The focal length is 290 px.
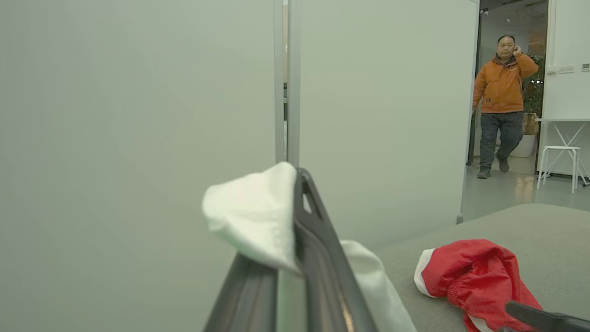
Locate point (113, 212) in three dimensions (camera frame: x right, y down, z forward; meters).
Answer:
(-0.411, 0.106, 0.621)

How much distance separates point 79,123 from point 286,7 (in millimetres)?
610

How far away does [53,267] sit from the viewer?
0.568 metres

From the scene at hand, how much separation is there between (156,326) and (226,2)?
84.5cm

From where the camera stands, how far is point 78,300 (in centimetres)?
60.2

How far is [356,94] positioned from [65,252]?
0.913m

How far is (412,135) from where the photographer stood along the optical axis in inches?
45.43

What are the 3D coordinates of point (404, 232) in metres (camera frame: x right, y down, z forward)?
(0.456, 0.277, 1.210)

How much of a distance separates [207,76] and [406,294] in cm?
65.9

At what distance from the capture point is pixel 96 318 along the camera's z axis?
0.626m

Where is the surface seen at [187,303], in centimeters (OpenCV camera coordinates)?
(-28.5, 36.6, 74.4)

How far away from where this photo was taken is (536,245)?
727mm

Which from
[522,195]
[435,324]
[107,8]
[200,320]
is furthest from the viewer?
[522,195]

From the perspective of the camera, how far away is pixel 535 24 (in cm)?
407.1

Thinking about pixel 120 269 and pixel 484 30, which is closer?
pixel 120 269

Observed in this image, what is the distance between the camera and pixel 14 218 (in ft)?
1.714

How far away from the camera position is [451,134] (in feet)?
4.272

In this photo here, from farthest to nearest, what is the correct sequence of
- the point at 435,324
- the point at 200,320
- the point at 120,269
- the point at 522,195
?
the point at 522,195 → the point at 200,320 → the point at 120,269 → the point at 435,324

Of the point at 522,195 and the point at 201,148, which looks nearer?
the point at 201,148

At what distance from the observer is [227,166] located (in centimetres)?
75.8

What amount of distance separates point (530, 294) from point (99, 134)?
875mm

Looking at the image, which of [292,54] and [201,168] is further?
[292,54]

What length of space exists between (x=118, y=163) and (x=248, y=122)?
334 millimetres
